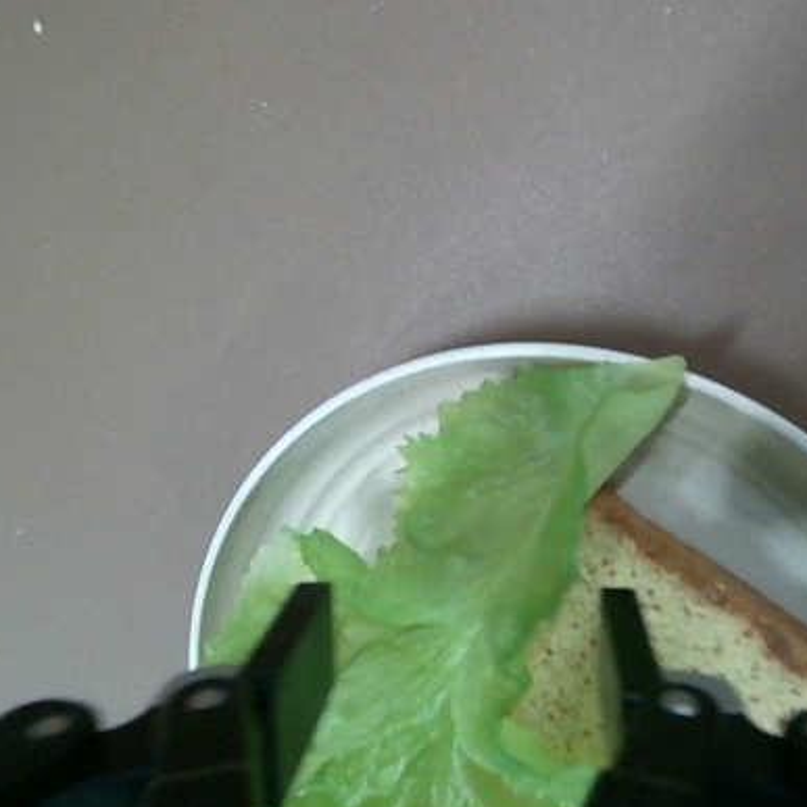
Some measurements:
As far as I can tell, the lettuce seen at column 418, row 743 is 18.0 cm from the camera.
As far as I can tell, the bread seen at column 714, row 624 is 18.5 cm from the camera.
Taken left-right from the claw, the bread seen at column 714, row 624 is located 5.5 cm right.
